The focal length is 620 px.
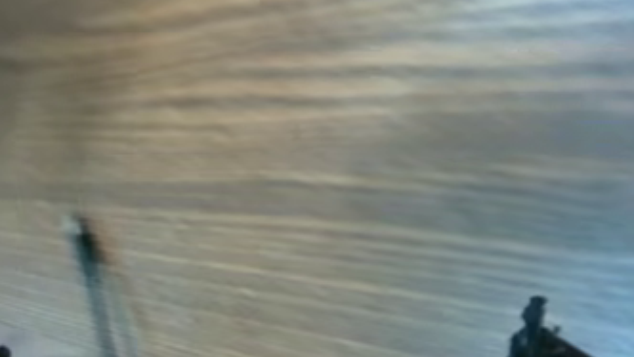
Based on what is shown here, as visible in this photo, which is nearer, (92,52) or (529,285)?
(529,285)

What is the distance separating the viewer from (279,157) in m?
0.22

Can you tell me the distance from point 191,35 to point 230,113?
0.105 ft

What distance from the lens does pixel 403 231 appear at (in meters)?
0.20

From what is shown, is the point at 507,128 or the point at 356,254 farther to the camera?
the point at 356,254

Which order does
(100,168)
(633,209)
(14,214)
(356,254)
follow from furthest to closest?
(14,214) → (100,168) → (356,254) → (633,209)

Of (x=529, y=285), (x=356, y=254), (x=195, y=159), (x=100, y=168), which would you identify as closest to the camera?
(x=529, y=285)

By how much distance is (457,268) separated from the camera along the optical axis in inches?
7.67

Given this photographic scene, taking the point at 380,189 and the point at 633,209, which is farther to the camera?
the point at 380,189

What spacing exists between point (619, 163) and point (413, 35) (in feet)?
0.20

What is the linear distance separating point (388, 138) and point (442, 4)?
4.3cm

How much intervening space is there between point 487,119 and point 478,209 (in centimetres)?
2.7

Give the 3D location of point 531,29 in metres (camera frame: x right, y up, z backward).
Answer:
(0.055, 0.039, -0.163)

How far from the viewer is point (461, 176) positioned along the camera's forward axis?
7.28 inches

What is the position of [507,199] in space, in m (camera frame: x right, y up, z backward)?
(0.052, -0.005, -0.180)

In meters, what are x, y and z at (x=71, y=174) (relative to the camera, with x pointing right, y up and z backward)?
(-0.116, 0.002, -0.284)

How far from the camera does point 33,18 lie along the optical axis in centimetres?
26.6

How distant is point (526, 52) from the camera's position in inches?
6.50

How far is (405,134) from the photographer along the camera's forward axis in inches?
7.47

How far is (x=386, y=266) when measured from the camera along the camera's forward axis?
0.21 m

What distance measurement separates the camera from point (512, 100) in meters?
0.17

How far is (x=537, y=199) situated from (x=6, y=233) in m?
0.28

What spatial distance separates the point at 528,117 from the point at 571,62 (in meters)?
0.02
